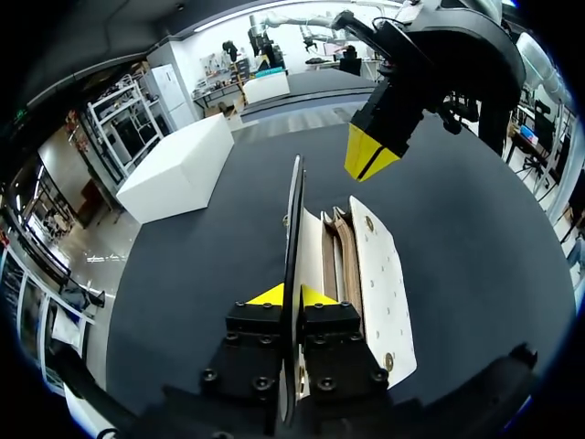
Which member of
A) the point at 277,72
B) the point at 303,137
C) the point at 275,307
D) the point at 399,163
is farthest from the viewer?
the point at 277,72

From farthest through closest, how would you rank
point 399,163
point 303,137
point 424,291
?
1. point 303,137
2. point 399,163
3. point 424,291

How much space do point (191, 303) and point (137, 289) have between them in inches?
7.91

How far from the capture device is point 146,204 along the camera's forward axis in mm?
455

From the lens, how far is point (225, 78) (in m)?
3.80

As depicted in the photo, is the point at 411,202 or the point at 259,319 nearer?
the point at 259,319

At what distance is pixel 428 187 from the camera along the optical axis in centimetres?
36.7

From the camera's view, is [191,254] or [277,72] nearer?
[191,254]

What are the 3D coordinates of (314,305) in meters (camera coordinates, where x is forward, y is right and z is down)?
(0.090, 0.011, 0.044)

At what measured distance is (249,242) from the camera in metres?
0.38

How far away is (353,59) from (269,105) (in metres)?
3.60

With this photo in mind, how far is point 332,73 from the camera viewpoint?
68.62 inches

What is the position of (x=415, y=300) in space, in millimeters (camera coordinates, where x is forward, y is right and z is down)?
(231, 187, 125)

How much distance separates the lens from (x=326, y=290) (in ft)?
0.53

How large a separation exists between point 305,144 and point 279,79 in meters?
1.00

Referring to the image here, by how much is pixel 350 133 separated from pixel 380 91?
1.79 inches

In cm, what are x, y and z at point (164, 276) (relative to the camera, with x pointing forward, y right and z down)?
(35.7, -29.3, 13.4)

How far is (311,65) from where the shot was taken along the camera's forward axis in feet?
12.30

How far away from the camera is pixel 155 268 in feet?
1.24

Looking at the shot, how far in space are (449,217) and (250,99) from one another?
1429mm

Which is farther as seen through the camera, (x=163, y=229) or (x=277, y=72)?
(x=277, y=72)

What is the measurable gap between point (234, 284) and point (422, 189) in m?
0.44

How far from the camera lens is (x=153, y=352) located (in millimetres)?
235
